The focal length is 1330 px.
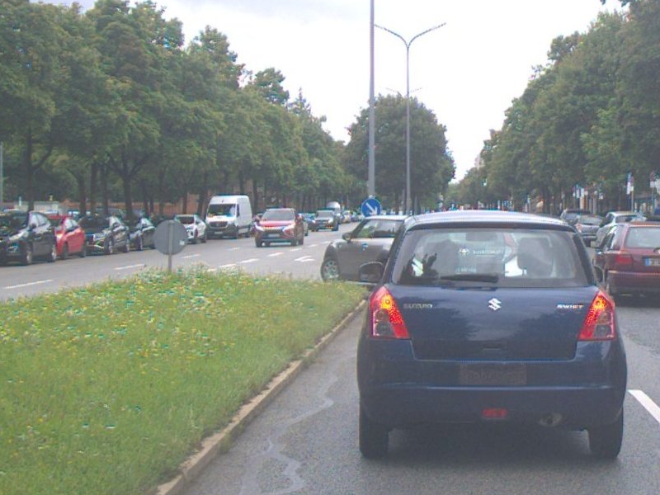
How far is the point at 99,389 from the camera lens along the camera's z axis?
9.68 m

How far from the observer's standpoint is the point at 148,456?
7.13 m

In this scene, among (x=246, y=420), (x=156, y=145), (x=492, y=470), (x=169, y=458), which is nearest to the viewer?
(x=169, y=458)

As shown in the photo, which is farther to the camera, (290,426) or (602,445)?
(290,426)

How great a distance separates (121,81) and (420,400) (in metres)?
55.5

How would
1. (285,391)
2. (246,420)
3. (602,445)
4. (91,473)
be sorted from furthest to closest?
(285,391) > (246,420) > (602,445) > (91,473)

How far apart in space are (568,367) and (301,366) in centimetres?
514

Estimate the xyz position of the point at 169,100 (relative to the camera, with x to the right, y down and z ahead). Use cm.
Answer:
(-807, -712, 6883)

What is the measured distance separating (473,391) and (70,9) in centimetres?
4958

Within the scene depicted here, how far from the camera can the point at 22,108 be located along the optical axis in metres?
45.8

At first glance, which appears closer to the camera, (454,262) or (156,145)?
(454,262)

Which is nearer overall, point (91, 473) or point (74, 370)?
point (91, 473)

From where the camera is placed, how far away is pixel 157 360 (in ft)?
36.2

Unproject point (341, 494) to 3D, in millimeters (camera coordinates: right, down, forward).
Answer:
(69, 1387, 7945)

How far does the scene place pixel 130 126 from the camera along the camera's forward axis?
61633 mm

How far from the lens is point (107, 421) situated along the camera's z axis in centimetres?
826

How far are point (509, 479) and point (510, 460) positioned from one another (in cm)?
31

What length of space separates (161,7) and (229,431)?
63890mm

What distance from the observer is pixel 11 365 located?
1054 cm

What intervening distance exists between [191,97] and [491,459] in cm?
6713

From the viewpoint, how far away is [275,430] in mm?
9332

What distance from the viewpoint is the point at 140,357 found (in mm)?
11653

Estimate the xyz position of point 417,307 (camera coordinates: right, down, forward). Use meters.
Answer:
(0.52, 0.34, 7.94)
